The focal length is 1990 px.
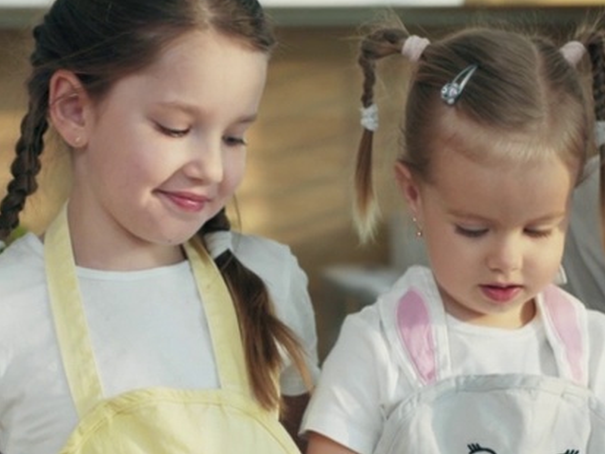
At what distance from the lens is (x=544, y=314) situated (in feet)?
6.06

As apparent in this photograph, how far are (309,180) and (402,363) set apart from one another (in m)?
1.67

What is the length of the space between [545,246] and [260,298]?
270 mm

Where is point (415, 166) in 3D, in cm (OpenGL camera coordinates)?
(10, 6, -183)

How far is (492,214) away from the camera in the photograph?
69.6 inches

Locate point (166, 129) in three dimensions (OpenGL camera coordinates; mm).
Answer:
(-120, 86, -1755)

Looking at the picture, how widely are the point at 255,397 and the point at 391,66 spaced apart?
1.26 feet

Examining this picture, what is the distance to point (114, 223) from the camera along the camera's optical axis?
184 centimetres

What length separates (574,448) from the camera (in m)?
1.80

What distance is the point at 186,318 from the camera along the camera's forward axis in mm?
1839

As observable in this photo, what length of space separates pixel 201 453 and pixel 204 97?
0.31 m

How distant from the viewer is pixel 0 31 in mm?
3278

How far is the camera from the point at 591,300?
2084 mm

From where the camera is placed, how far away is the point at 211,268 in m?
1.87

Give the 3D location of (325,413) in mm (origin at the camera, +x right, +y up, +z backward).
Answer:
(21, -168, -1790)

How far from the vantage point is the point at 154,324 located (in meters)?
1.83

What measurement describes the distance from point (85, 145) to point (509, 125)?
384mm

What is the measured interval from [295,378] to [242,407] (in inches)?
4.2
